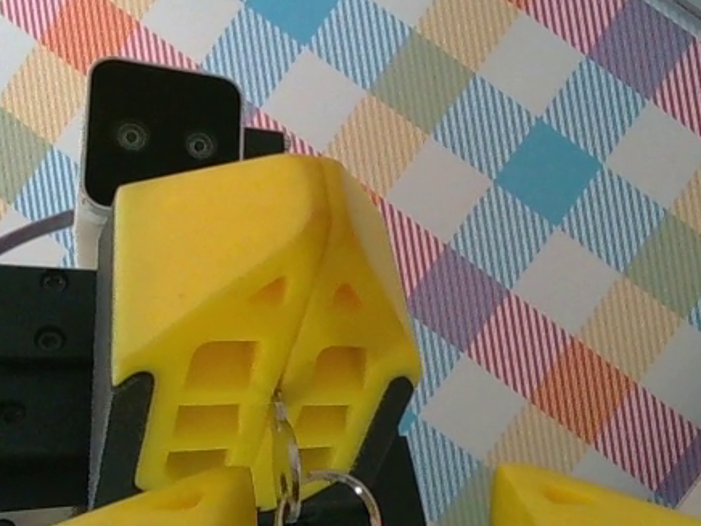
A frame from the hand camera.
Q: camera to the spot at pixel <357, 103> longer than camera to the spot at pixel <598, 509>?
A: yep
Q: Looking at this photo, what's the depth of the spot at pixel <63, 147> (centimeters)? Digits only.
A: 72.6
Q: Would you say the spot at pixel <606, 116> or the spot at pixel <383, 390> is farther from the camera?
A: spot at pixel <606, 116>
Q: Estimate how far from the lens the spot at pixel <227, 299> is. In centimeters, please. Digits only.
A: 8.6
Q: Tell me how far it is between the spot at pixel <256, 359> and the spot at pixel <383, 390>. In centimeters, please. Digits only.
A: 2.5
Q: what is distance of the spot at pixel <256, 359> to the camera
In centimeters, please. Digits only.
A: 9.4
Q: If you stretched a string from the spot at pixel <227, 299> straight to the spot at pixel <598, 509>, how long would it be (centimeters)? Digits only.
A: 5.3
